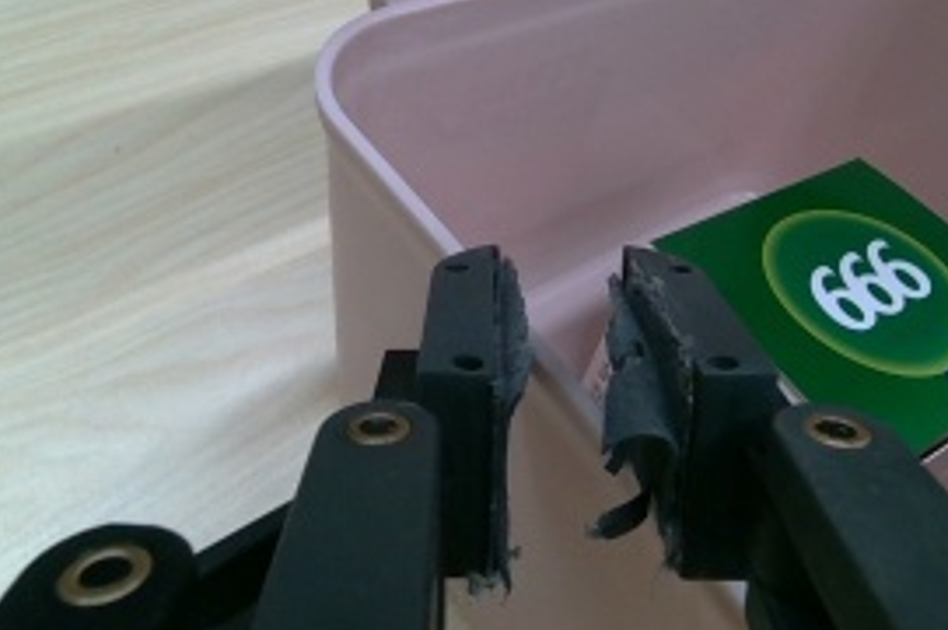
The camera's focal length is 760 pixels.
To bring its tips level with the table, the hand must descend 0.122 meters.
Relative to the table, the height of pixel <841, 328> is 0.081 meters.
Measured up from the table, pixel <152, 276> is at 0.000 meters.
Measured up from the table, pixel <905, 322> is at 0.082 meters.
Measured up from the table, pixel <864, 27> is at 0.088 meters.
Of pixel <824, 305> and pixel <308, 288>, pixel <308, 288> is lower.
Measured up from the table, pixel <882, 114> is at 0.063 meters.
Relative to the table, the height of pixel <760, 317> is 0.080 meters.
